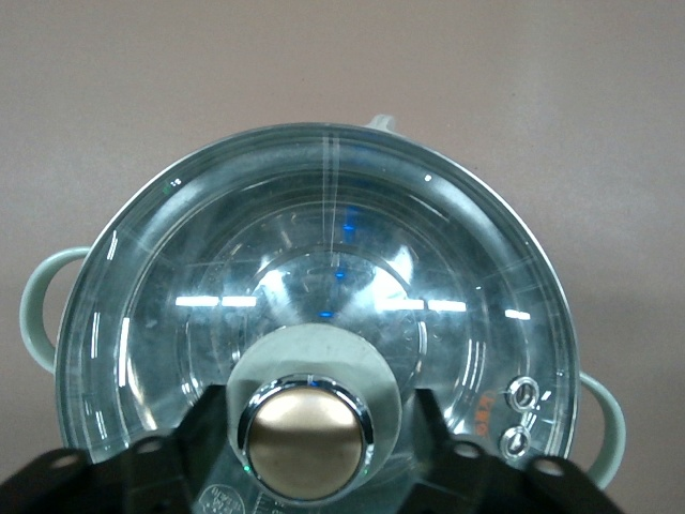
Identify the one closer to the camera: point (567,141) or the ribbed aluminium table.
not visible
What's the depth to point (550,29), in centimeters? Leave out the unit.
32.1
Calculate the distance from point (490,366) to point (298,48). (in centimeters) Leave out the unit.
27.2
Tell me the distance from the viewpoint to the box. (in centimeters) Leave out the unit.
not visible
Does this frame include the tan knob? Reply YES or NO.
YES
